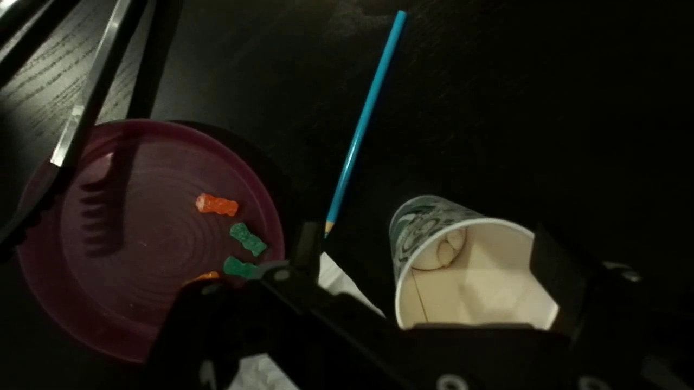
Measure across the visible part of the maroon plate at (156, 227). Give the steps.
True size ≈ 18.3 cm
Edges: (39, 303), (239, 156)
Size in the image = √((239 − 39)² + (303 − 156)²) = 248 px
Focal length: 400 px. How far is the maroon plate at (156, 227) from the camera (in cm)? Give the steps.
Distance = focal length × true size ÷ size in the image = 400 × 18.3 ÷ 248 = 29.5 cm
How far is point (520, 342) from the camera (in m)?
0.091
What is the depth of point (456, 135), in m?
0.303
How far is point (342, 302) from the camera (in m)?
0.095
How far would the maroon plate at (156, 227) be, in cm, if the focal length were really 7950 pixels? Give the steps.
Distance = focal length × true size ÷ size in the image = 7950 × 18.3 ÷ 248 = 586.6 cm
